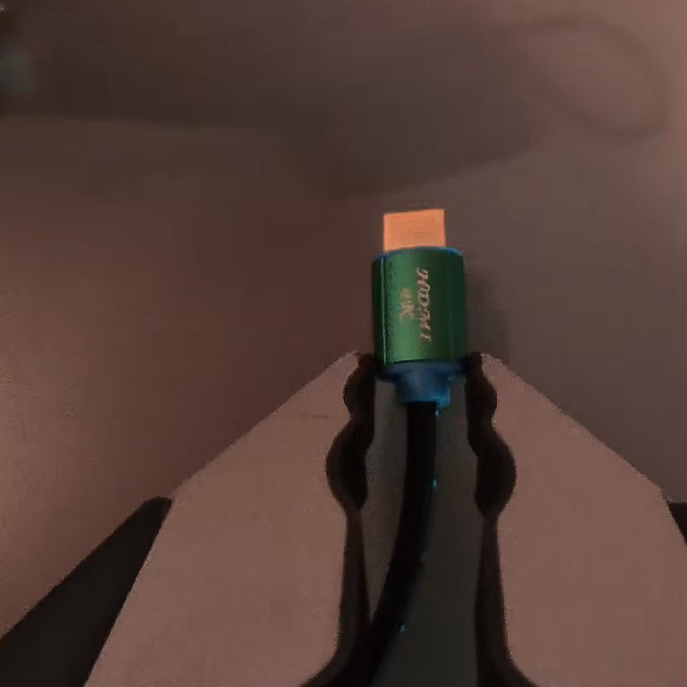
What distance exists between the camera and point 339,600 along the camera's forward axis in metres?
0.078

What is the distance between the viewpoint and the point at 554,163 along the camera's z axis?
0.615ft

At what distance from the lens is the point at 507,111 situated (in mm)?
193

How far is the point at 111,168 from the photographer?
18.6 centimetres

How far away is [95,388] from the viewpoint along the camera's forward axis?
0.167 metres

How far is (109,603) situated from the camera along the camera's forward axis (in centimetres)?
8.0

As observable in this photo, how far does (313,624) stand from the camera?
0.075 meters

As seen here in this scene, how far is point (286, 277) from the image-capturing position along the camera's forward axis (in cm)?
17.6
